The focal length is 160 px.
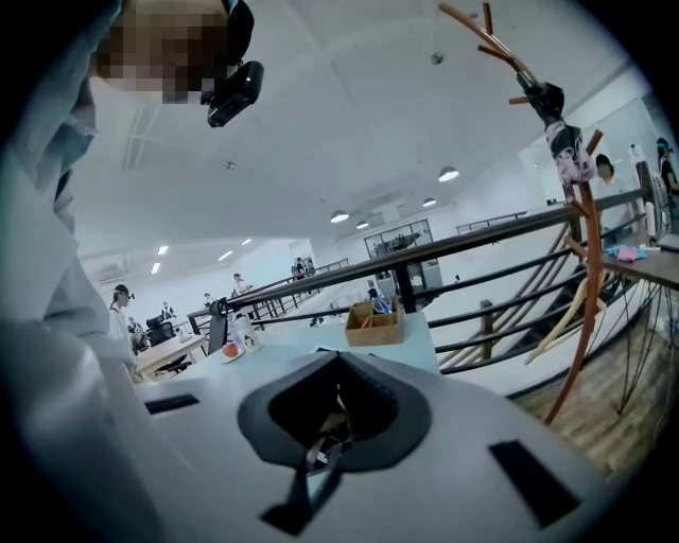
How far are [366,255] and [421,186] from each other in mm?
3665

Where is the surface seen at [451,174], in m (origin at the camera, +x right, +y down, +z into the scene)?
(2.656, -2.385, 3.035)

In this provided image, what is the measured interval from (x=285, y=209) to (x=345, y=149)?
2.390 meters

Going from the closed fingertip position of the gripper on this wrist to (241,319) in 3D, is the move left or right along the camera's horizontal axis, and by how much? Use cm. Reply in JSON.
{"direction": "left", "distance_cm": 51.1}

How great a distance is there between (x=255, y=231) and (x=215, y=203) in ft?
3.629

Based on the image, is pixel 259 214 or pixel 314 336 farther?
pixel 259 214

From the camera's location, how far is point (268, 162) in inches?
115.04

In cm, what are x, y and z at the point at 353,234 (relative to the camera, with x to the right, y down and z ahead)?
(58.9, -177.4, 722.0)

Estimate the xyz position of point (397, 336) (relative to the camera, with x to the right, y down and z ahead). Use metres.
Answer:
(0.185, 0.208, 0.489)

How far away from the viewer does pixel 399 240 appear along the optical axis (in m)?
6.635

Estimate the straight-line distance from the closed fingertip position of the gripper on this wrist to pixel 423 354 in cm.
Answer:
42.6

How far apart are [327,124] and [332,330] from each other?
349.0cm

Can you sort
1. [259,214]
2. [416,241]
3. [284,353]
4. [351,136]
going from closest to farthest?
1. [284,353]
2. [351,136]
3. [259,214]
4. [416,241]

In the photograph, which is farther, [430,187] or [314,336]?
[430,187]

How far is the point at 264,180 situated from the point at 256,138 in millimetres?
1358

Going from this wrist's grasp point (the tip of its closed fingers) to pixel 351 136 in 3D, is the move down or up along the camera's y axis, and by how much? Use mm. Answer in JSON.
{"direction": "up", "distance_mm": 3006}

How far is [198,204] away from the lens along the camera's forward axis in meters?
2.230

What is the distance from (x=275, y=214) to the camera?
408.8 cm

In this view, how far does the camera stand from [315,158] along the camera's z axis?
10.750ft

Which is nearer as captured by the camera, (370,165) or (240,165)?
(240,165)

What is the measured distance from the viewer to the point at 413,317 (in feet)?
2.079

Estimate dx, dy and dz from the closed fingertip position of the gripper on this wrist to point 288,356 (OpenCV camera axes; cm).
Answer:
(-22.9, 31.9, 53.9)

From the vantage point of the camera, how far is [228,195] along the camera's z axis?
2.799 meters

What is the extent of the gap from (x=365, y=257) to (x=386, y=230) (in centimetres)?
150.8

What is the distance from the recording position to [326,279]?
0.924 m

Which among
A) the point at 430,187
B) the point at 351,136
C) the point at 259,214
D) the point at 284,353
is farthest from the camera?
the point at 430,187

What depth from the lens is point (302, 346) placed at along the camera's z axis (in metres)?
0.717
